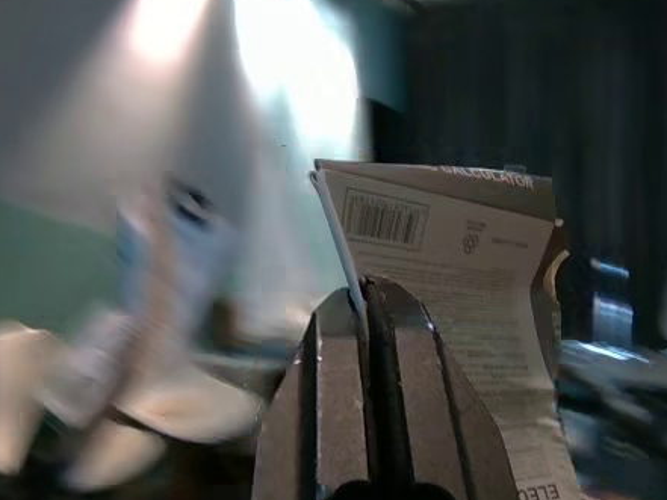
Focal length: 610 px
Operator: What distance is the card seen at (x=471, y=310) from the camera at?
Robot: Roughly 15.0 cm
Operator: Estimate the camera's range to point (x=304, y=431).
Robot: Roughly 7.4 cm
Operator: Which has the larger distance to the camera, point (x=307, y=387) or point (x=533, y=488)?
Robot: Point (x=533, y=488)
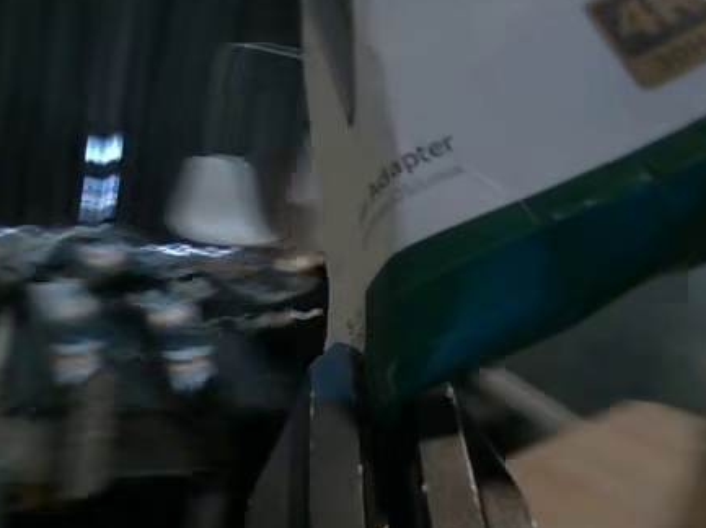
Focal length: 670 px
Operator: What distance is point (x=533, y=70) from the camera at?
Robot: Roughly 9.2 cm
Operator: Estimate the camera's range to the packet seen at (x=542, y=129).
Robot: Roughly 8.5 cm
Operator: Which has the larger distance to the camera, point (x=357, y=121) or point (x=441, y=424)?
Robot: Point (x=357, y=121)
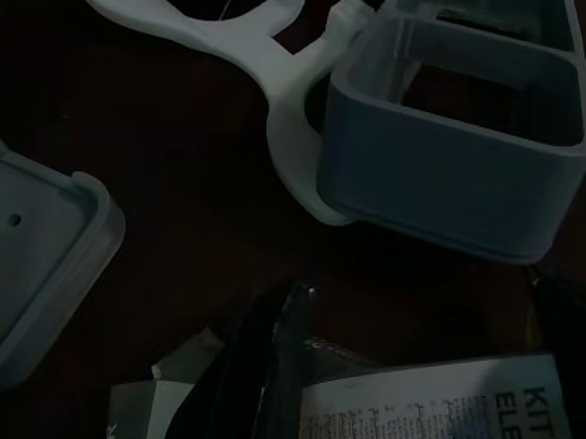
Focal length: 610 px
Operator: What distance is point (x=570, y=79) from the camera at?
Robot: Roughly 11.2 cm
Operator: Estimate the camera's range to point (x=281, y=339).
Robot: Roughly 8.7 cm
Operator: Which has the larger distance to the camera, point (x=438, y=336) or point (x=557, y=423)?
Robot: Point (x=438, y=336)
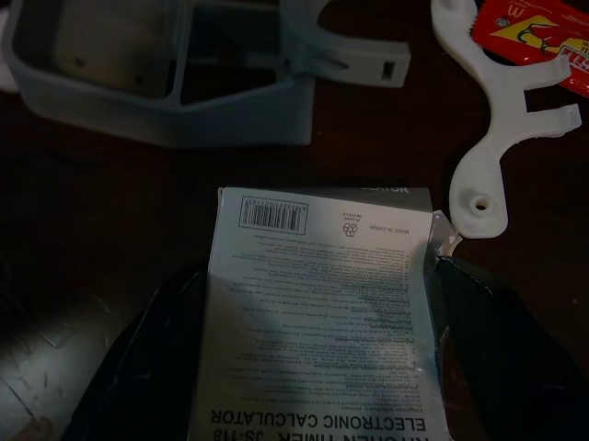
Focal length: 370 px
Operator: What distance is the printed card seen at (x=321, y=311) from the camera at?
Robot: Roughly 9.6 cm
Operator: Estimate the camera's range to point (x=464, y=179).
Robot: Roughly 14.3 cm
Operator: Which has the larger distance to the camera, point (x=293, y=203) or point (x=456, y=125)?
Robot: Point (x=456, y=125)
